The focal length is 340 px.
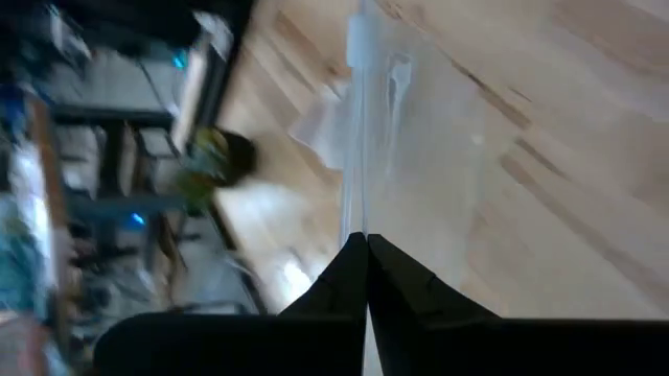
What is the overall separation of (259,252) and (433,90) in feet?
1.348

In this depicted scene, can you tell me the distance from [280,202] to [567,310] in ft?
1.290

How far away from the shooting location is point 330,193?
1.471ft

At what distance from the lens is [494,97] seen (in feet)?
0.941

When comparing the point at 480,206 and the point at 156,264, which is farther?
the point at 156,264

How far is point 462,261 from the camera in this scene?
321 mm

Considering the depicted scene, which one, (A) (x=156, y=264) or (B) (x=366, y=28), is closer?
(B) (x=366, y=28)

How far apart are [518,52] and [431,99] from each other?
0.085 meters

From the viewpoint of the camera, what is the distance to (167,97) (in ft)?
9.124

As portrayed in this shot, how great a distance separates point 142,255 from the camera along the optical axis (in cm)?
213.8

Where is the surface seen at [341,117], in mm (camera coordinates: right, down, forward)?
(5, -76, 353)

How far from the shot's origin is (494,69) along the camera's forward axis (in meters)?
0.284

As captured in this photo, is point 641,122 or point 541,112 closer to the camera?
point 641,122

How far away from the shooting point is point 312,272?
19.43 inches

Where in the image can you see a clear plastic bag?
(402,116)

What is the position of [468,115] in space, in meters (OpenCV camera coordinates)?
(0.119, -0.068, 0.305)

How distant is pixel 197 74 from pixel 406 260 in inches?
29.12

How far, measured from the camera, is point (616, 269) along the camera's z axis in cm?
23.7
